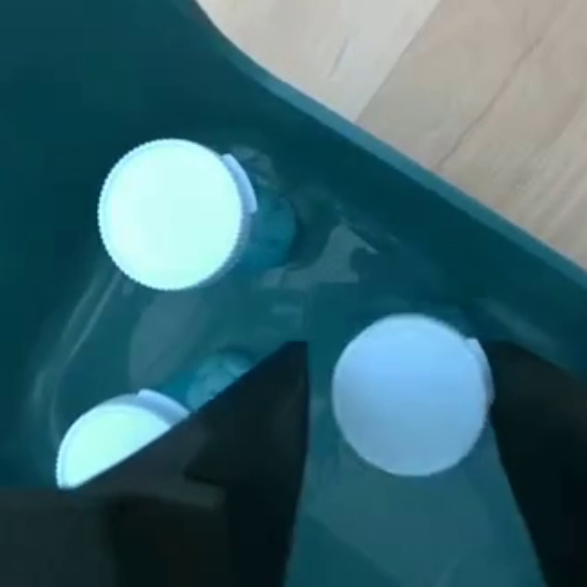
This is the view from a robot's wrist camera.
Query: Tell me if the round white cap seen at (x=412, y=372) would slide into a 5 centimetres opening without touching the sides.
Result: Yes.
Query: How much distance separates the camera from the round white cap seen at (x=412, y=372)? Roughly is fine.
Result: 9 centimetres.
